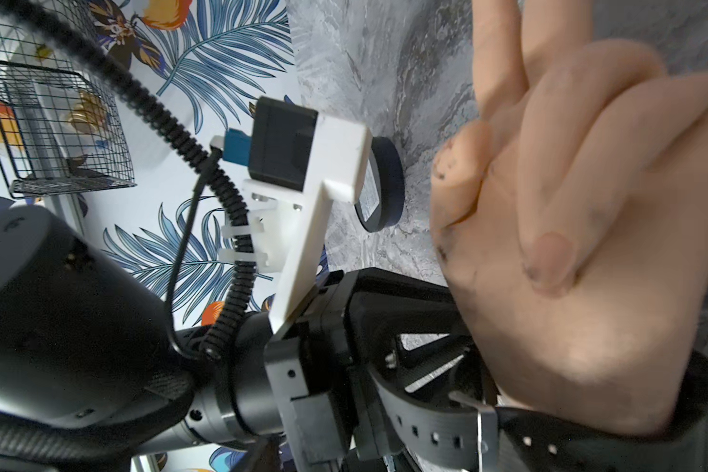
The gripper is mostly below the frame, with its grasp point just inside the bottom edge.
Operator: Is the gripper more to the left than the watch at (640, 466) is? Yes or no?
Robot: Yes.
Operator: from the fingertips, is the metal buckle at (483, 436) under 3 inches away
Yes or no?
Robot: Yes.
